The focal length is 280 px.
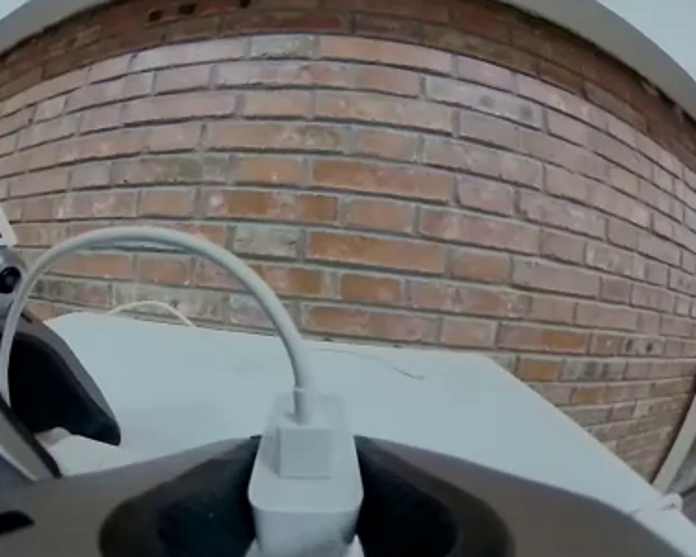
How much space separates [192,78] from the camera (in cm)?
40.8

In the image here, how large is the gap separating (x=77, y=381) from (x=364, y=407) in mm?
256

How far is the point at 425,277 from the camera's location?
470mm

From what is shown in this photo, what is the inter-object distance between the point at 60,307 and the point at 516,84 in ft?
3.399

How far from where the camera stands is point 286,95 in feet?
1.399

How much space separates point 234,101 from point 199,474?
1.747 feet

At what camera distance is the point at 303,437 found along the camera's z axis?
8.2cm

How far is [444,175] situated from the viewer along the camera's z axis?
458 mm

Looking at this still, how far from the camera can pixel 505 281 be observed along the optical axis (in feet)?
1.585

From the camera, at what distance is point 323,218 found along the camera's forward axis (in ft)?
1.474

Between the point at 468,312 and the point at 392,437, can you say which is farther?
the point at 468,312

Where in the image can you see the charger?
[307, 489]

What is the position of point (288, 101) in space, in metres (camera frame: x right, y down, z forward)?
(-0.092, -0.301, 0.428)

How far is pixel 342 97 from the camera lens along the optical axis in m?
0.434

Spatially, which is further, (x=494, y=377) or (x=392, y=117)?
(x=392, y=117)

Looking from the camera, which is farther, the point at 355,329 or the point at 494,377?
the point at 355,329

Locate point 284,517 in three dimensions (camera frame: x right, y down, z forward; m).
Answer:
(-0.017, 0.073, 0.067)

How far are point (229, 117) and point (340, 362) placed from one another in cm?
44.2
